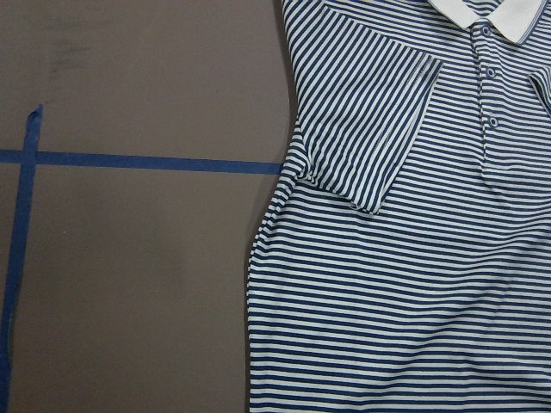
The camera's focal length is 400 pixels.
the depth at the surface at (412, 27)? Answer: The distance between the lens and the surface at (412, 27) is 387 millimeters.
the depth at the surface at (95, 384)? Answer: The distance between the lens and the surface at (95, 384) is 267 millimeters.
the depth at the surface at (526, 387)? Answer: The distance between the lens and the surface at (526, 387) is 325 millimeters.
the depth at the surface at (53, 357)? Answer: The distance between the lens and the surface at (53, 357) is 266 millimeters.
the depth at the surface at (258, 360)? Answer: The distance between the lens and the surface at (258, 360) is 290 millimeters.
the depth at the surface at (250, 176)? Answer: The distance between the lens and the surface at (250, 176) is 322 millimeters.
